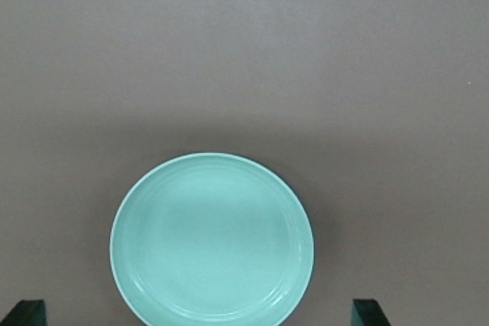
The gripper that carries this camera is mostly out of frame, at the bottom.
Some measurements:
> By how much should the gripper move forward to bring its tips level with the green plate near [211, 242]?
348 mm
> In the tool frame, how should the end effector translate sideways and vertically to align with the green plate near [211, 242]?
11 mm left; 96 mm down
